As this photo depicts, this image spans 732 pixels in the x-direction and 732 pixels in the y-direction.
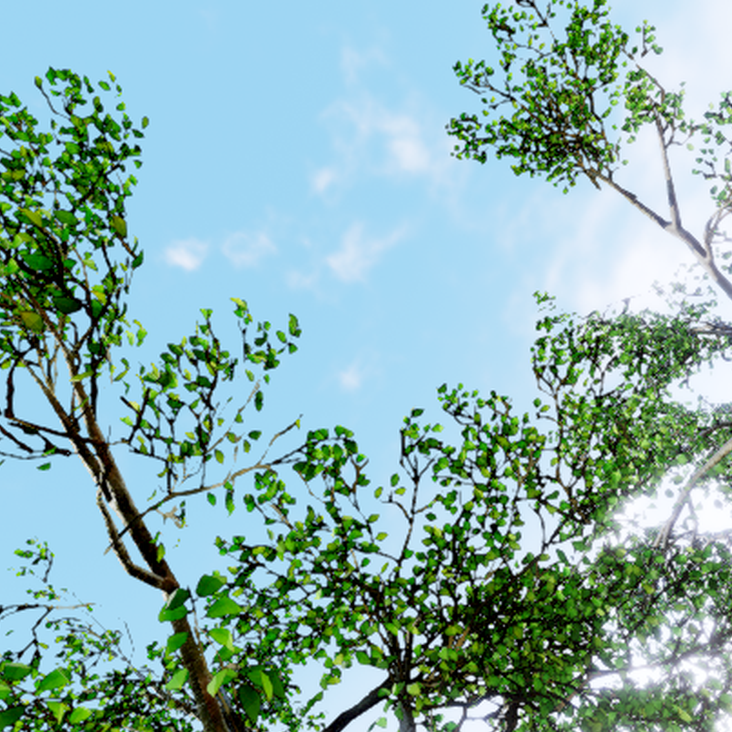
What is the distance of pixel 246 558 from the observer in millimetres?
5985

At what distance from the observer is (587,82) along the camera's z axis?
1012 centimetres

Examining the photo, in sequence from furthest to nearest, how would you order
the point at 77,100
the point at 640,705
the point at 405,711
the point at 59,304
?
the point at 77,100
the point at 405,711
the point at 640,705
the point at 59,304

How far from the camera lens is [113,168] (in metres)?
6.94

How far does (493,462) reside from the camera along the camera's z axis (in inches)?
237

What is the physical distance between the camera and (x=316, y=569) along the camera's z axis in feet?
17.6

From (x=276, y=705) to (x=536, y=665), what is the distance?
5.12 meters

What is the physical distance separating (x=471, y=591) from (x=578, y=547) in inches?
59.3

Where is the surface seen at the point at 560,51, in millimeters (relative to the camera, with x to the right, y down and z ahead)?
(3396, -5397, 9784)

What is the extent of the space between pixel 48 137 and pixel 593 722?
8.75 meters

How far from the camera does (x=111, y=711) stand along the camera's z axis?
728 cm

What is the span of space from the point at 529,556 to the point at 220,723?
363 cm

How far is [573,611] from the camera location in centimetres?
536

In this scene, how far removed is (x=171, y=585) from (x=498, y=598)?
3559mm

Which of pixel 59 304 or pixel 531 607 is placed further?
pixel 531 607

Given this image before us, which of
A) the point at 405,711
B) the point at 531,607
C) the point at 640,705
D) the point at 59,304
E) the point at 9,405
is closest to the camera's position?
the point at 59,304

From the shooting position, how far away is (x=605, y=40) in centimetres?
973

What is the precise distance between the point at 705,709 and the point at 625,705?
16.1ft

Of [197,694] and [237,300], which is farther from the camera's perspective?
[197,694]

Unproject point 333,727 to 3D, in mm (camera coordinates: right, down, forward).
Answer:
(-298, 3716, 5989)

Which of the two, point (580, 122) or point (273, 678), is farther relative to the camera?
point (580, 122)

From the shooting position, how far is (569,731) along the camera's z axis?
512 cm

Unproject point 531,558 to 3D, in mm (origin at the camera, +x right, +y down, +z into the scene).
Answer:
(1830, 2100, 6179)
